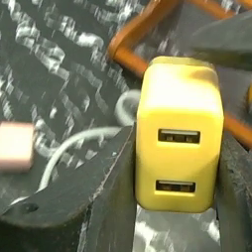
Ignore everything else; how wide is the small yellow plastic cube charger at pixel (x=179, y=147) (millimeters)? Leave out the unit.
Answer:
25
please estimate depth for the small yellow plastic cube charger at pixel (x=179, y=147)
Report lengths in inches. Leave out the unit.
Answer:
4.5
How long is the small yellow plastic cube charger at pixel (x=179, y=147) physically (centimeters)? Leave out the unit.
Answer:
5.4
